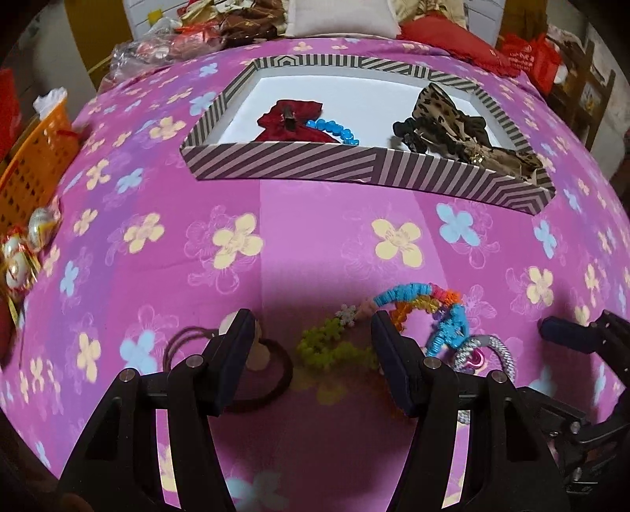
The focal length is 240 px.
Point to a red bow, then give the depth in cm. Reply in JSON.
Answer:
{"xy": [291, 122], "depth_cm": 16.8}

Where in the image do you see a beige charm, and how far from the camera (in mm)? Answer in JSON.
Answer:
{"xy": [258, 358], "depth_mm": 118}

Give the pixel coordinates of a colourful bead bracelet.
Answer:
(417, 295)

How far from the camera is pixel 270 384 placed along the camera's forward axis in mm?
114

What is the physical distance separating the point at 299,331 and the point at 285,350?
0.044 ft

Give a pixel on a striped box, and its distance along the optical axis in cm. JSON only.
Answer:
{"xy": [299, 167], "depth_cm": 16.5}

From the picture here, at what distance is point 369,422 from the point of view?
0.339 feet

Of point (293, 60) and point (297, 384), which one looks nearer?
point (297, 384)

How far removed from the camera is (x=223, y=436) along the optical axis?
0.100 m

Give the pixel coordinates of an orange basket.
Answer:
[28,173]

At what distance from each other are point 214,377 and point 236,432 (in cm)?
6.3

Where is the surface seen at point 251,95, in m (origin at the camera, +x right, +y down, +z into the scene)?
(-0.075, -0.204, 0.251)

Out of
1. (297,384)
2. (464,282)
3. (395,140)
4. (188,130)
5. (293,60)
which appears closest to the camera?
(297,384)

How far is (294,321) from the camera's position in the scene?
13.1 cm

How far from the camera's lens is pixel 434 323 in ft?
0.409

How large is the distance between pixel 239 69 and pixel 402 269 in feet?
1.408

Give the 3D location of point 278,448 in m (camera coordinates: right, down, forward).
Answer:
(-0.017, 0.100, 0.098)

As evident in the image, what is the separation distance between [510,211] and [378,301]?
0.162 metres

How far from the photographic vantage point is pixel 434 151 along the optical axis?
191 millimetres

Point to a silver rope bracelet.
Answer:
(500, 348)

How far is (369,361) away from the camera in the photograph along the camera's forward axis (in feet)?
0.389

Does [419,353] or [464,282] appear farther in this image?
[464,282]

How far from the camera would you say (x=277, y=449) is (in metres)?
0.097
